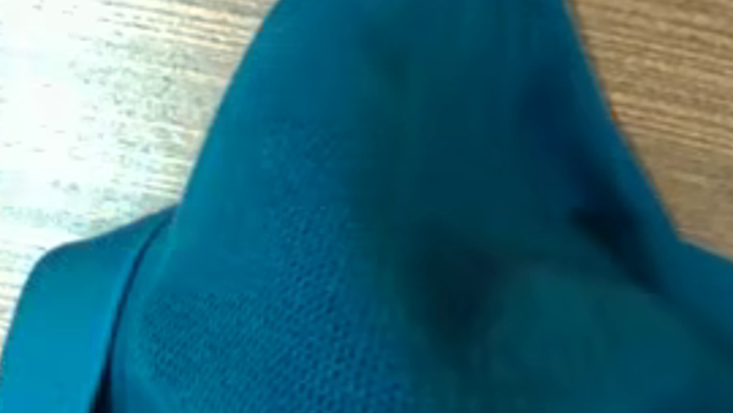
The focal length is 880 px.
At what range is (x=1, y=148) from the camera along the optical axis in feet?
0.840

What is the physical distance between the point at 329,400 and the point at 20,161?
0.570ft

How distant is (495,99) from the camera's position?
9.00 inches

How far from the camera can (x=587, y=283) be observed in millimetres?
220

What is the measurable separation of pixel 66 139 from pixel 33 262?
3.6cm

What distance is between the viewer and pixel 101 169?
25.4 cm

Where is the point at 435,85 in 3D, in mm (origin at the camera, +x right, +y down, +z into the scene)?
(17, -29, 214)

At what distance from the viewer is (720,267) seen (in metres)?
0.234

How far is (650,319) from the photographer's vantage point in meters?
0.221

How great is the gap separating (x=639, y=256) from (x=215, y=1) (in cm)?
13.5

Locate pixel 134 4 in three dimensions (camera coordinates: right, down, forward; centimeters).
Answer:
(-6.3, -5.5, 25.2)

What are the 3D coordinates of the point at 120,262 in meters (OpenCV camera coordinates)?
(-0.062, 0.015, 0.230)

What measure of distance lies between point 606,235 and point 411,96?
0.070 meters

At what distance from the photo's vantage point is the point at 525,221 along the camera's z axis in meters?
0.226

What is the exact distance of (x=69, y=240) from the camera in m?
0.255

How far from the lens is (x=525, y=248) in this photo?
221 millimetres

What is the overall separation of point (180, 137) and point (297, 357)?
0.142 metres
